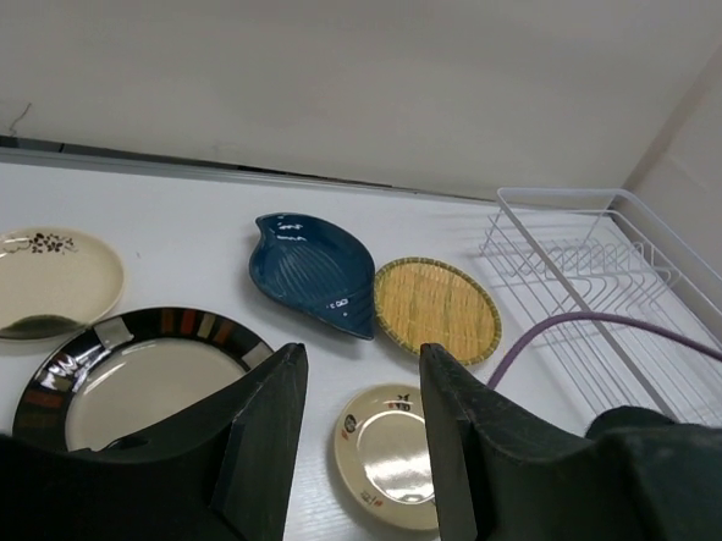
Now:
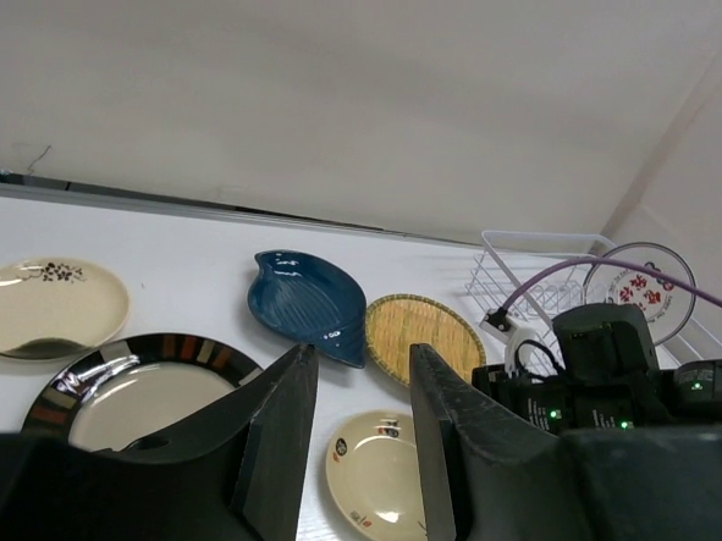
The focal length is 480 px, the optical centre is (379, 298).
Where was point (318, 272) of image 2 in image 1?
[324, 236]
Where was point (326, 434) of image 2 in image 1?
[335, 409]
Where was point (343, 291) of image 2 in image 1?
[351, 256]
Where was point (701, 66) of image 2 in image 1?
out of view
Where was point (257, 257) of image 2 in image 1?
[258, 221]
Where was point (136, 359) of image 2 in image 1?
[133, 336]
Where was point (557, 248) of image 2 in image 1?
[576, 204]
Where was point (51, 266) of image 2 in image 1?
[40, 237]
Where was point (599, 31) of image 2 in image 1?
out of view
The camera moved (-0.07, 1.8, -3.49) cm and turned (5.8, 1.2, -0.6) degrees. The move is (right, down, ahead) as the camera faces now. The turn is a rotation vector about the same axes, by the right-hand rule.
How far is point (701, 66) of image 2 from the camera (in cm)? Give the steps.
Match in image 1: out of view, so can't triangulate
Estimated depth ≈ 83.9 cm
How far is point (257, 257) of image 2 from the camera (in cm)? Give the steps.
Match in image 1: (258, 221)
Lens distortion: small
Corrected for the turn = (258, 221) rotated by (-5.8, -1.2, 0.6) degrees = (249, 269)
Disparity in y = 269 - 257 = 12 px
Pixels from centre = 269 - 298 = -29 px
Depth = (focal length · move down - pixels from centre · move ahead) / disparity = (480 · 1.8 - (-29) · (-3.49)) / 12 = (864 - 101.21) / 12 = 762.79 / 12 = 63.6 cm
